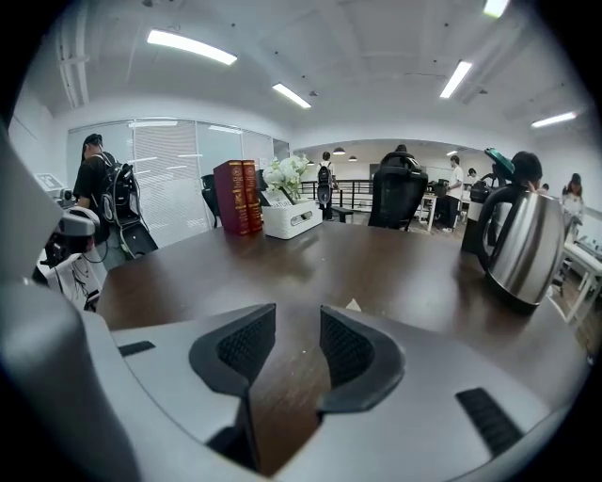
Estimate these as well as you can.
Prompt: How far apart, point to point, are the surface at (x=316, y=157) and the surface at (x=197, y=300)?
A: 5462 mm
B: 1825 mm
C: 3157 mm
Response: A: 5462 mm

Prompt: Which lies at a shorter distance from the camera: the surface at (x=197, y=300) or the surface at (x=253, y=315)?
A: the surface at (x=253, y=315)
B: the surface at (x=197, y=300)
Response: A: the surface at (x=253, y=315)

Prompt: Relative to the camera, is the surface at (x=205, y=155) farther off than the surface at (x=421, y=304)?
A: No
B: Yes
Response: B: Yes

